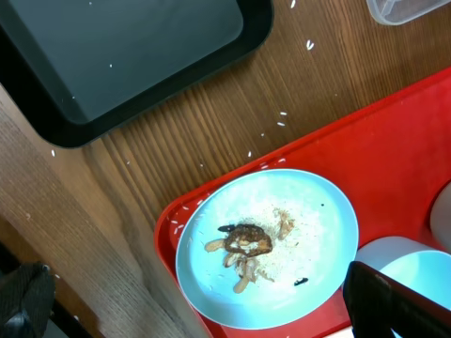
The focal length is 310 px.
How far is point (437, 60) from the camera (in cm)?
27.9
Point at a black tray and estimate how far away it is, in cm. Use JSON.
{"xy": [63, 123], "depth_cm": 24.7}
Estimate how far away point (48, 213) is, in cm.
28.0
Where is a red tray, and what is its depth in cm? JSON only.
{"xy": [391, 151], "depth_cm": 30.2}
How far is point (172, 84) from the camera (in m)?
0.24
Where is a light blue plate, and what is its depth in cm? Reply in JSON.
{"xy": [259, 309], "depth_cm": 33.5}
